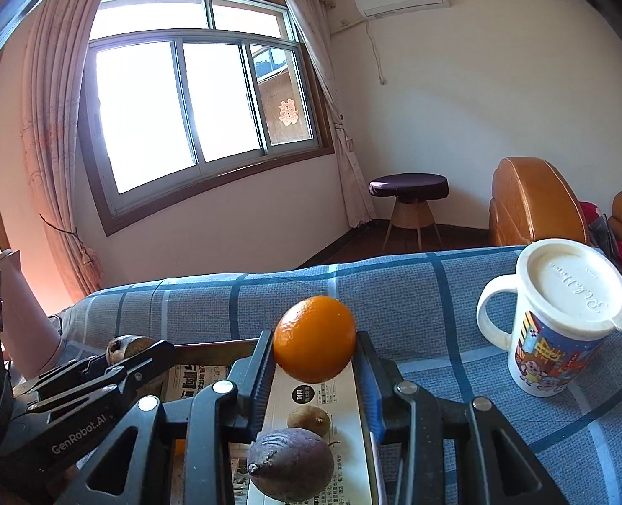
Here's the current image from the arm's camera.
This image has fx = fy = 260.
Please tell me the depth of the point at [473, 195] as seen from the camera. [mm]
1864 millimeters

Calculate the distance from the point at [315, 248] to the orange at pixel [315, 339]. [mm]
1973 millimeters

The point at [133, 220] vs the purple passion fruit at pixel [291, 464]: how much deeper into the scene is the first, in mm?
892 millimeters

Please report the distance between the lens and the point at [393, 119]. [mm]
2000 millimeters

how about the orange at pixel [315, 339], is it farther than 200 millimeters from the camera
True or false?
False

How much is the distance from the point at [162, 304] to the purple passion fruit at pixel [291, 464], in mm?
262 millimeters

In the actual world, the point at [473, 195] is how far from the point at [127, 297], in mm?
2357 millimeters

